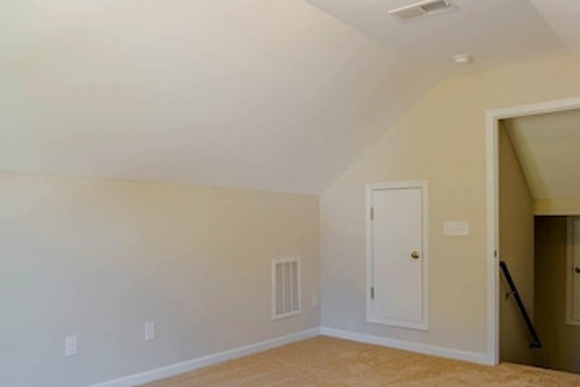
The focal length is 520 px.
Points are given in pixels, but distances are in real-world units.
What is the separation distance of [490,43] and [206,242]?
8.16ft

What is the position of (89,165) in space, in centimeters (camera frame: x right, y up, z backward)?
(-127, 17, -320)

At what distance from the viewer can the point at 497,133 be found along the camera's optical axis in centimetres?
424

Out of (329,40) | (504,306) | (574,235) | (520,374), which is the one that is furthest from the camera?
(574,235)

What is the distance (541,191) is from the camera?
5146mm

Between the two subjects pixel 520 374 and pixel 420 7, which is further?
pixel 520 374

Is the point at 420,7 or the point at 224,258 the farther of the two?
the point at 224,258

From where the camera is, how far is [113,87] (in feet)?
9.03

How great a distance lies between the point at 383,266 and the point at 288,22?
258 cm

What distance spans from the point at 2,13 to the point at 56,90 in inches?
21.5

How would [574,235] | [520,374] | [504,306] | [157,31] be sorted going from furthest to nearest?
1. [574,235]
2. [504,306]
3. [520,374]
4. [157,31]

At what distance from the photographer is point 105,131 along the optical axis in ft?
9.88

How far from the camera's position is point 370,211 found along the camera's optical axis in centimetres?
486

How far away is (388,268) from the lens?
4726mm

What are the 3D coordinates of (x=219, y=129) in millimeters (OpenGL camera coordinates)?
(-485, 432, -3525)

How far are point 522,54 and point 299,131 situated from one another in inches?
65.9

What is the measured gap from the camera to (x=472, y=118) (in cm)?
430

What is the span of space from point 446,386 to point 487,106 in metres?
2.17

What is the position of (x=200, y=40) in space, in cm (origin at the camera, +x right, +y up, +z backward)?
(-48, 81, -275)

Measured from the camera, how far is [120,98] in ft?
9.35

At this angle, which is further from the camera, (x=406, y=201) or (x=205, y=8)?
(x=406, y=201)

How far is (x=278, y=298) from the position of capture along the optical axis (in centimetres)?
471

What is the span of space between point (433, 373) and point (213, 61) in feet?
9.02
